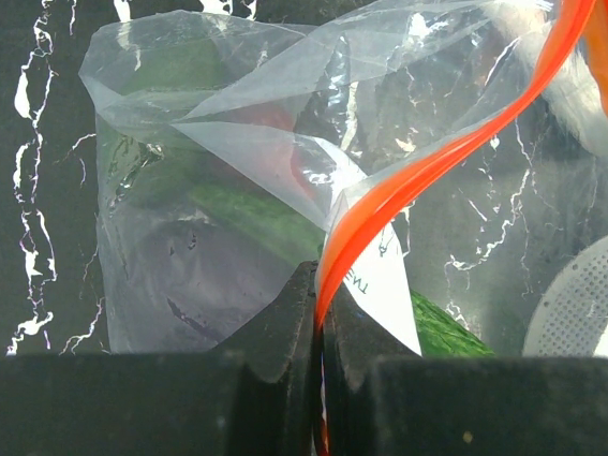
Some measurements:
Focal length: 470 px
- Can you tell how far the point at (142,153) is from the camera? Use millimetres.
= 282
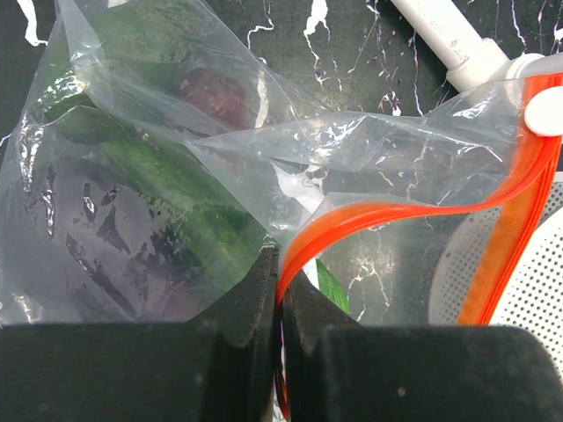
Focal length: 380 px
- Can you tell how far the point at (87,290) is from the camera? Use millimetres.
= 247
